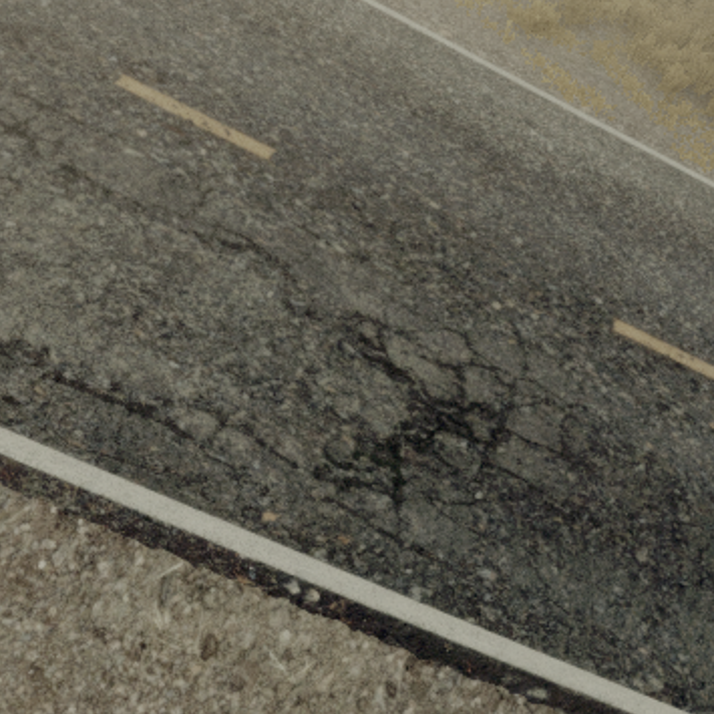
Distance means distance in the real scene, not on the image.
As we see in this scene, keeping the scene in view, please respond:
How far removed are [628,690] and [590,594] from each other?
0.78 m

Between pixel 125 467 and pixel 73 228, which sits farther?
pixel 73 228

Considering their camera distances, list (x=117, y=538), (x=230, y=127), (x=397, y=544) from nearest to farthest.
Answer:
(x=117, y=538), (x=397, y=544), (x=230, y=127)

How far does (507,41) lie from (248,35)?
163 inches

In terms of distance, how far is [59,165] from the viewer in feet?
19.5

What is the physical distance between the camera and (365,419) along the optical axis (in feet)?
18.3

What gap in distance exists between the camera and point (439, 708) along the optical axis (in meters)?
4.79

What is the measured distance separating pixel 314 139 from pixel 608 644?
5661 mm

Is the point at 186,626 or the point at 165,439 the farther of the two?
the point at 165,439

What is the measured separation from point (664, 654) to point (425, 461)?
2.61 metres

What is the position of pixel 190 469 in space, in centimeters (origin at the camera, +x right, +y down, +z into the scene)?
(-125, 86, 503)

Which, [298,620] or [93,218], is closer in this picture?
[298,620]

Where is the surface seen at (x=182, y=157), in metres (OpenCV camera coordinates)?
(-1.66, -1.92, 6.37)

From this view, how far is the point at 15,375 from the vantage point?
5027 millimetres

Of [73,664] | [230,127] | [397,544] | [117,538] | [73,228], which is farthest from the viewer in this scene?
[230,127]

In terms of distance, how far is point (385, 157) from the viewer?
7171mm

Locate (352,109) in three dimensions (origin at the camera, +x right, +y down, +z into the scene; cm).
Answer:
(-2, -284, 742)

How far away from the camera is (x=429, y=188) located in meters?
7.13

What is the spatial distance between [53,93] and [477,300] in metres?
4.52

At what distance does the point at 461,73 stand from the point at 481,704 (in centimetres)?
743

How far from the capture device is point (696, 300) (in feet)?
24.6

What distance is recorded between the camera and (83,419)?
500 centimetres

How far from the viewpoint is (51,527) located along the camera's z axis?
4715mm
